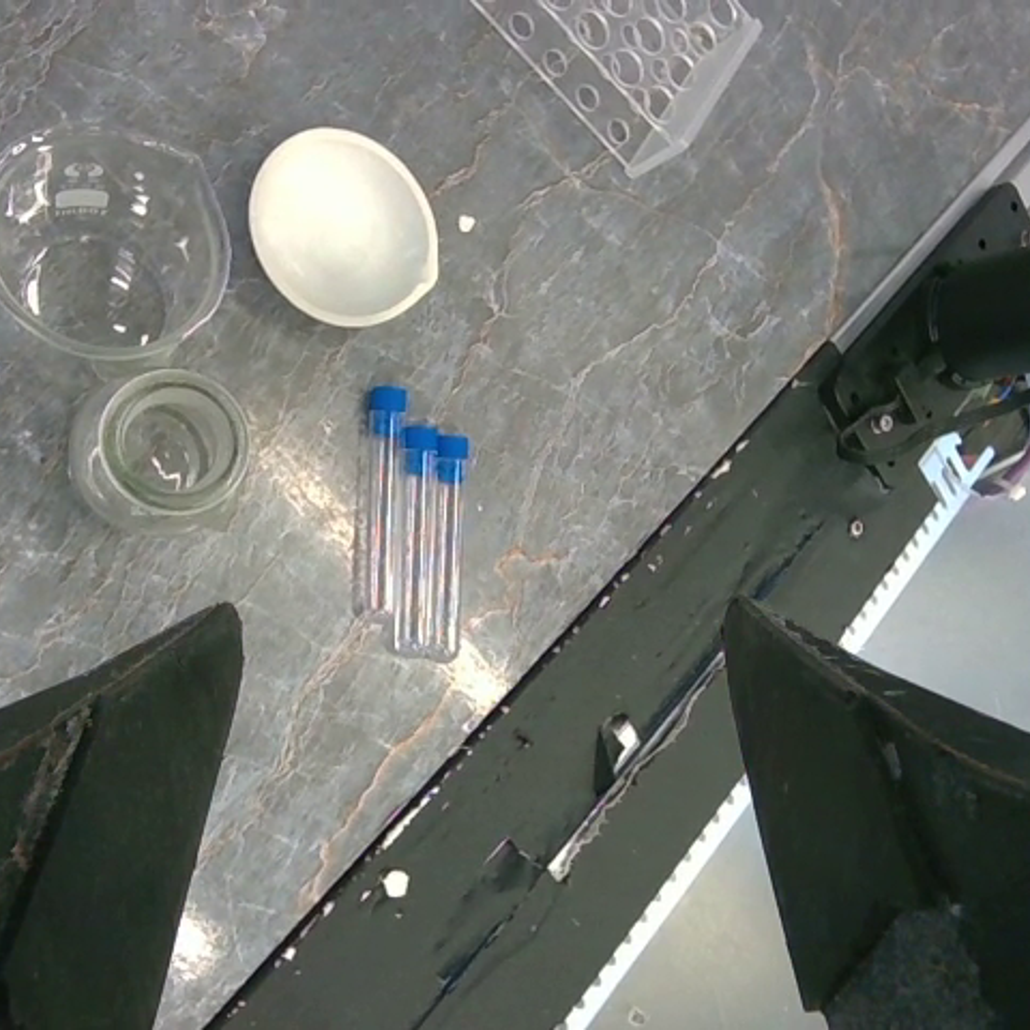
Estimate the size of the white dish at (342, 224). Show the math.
Actual span ≈ 6.5 cm
Edge pixels: (296, 135), (387, 317)
Span in the image = √((387 − 296)² + (317 − 135)²) = 203 px
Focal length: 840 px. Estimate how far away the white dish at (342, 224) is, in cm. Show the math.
Distance from the camera = focal length × actual span ÷ span in the image = 840 × 6.5 ÷ 203 = 26.9 cm
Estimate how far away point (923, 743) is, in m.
0.08
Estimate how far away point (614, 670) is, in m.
0.35
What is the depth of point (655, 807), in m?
0.36
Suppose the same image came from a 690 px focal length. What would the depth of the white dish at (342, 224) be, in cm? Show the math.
Distance from the camera = focal length × actual span ÷ span in the image = 690 × 6.5 ÷ 203 = 22.1 cm
